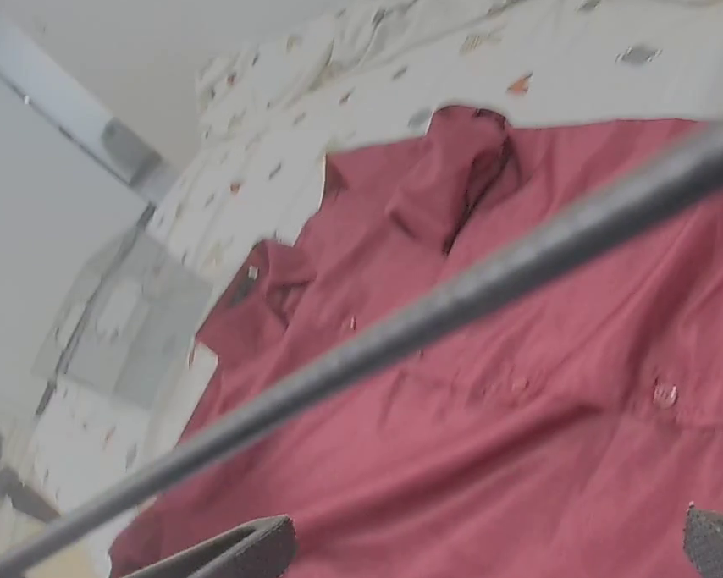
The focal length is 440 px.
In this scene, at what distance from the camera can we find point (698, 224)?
0.20m

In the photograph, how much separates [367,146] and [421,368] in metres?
0.27

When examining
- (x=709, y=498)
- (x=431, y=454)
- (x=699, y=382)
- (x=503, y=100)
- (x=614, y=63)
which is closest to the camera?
(x=709, y=498)

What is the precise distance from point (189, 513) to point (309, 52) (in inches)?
38.29

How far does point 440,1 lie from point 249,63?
28.72 inches

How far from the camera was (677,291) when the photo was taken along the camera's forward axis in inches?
7.97

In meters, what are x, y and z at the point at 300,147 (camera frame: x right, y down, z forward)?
(-0.117, -0.253, 0.798)

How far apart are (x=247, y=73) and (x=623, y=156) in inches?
48.06

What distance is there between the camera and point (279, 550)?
8.9 centimetres

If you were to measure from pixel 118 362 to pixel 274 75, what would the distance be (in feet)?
2.86

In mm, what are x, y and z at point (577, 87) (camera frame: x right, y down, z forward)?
(208, -211, 387)

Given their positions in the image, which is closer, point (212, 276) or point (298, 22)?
point (212, 276)

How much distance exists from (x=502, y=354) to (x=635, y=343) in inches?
3.45

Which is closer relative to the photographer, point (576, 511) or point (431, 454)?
point (576, 511)

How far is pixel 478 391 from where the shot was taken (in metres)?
0.27

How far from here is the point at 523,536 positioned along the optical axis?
194 mm

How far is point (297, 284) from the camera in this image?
1.600 ft

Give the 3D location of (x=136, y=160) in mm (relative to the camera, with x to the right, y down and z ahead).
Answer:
(-2538, -1398, 4770)

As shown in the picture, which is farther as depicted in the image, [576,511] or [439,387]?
[439,387]

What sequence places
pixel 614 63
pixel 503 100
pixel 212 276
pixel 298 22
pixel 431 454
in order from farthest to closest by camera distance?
1. pixel 298 22
2. pixel 212 276
3. pixel 503 100
4. pixel 614 63
5. pixel 431 454

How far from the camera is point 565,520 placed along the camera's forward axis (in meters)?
0.18

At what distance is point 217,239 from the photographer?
798 mm

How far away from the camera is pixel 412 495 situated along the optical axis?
10.06 inches
